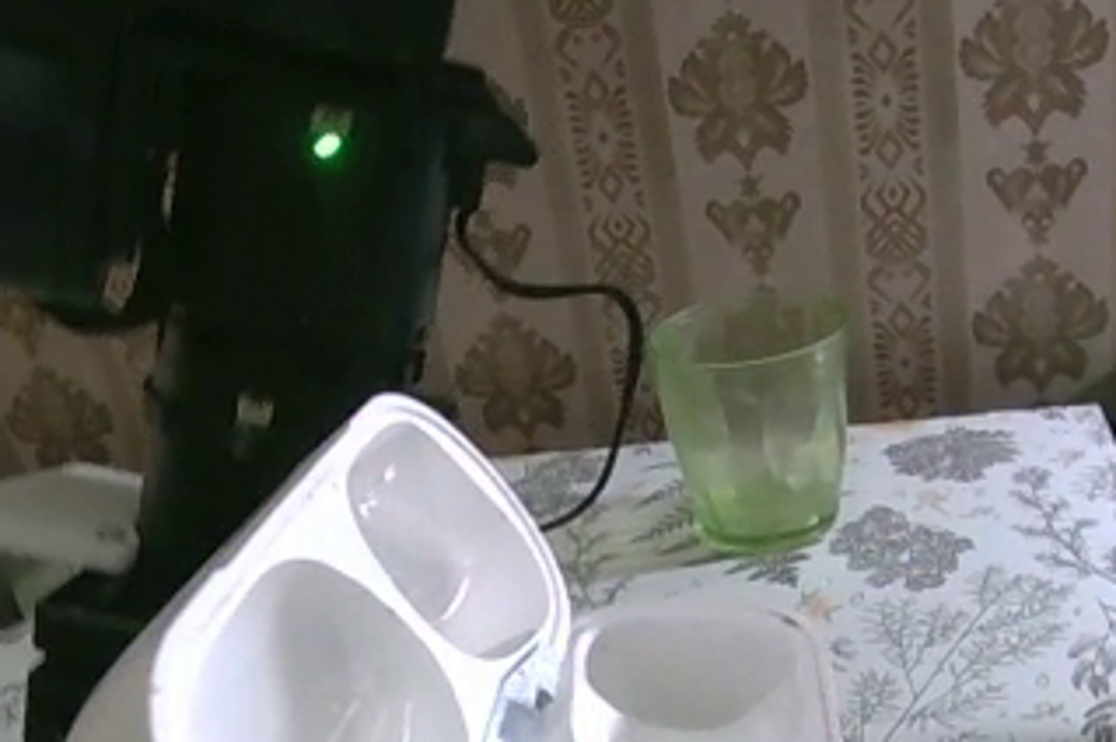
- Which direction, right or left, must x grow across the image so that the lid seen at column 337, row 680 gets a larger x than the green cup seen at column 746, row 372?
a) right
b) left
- b
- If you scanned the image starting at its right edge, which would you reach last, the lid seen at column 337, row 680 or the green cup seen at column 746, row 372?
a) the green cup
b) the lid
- b
